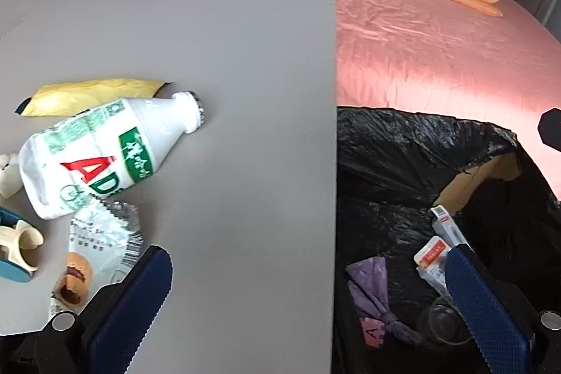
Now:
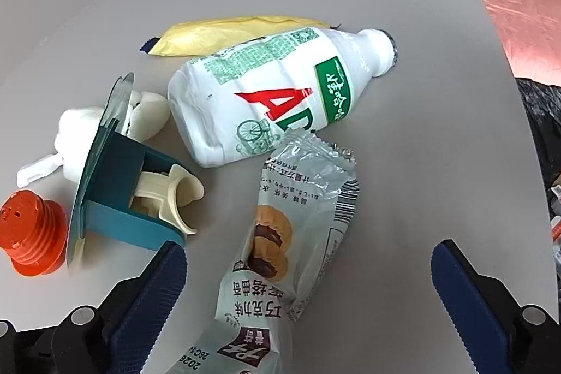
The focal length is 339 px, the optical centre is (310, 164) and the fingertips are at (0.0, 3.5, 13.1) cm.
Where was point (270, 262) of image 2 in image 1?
[77, 293]
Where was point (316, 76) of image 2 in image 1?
[119, 144]
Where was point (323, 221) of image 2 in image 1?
[114, 264]
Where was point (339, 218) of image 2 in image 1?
[125, 262]
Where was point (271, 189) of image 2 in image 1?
[76, 240]
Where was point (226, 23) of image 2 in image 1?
[78, 88]
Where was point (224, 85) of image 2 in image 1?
[54, 155]
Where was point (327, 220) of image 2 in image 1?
[117, 263]
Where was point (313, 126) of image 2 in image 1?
[120, 186]
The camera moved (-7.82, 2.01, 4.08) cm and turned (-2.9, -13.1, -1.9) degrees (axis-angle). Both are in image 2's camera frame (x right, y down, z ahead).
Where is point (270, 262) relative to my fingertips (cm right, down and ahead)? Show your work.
Match in image 1: (77, 293)
Lens distortion: too large to triangulate
Depth by eye ≈ 13.0 cm
Right of the camera ≈ -1.6 cm
Down from the camera ≈ 3.9 cm
Offset = (right, down, depth) − fingertips = (-1.6, 3.9, 13.0) − (0.0, 3.5, 13.1) = (-1.6, 0.4, -0.1) cm
Would the fingertips close on that exact spot? yes
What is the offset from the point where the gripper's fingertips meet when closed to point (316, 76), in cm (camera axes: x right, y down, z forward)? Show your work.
Match in image 1: (119, 144)
Lens distortion: too large to triangulate
Depth by eye ≈ 17.2 cm
Right of the camera = (x − centre x) × depth ÷ focal length = (316 − 310) × 17.2 ÷ 339 = 0.3 cm
Down from the camera = (y − centre y) × depth ÷ focal length = (76 − 164) × 17.2 ÷ 339 = -4.5 cm
Offset = (right, down, depth) − fingertips = (0.3, -4.5, 17.2) − (0.0, 3.5, 13.1) = (0.3, -8.0, 4.1) cm
Would the fingertips close on that exact spot? no
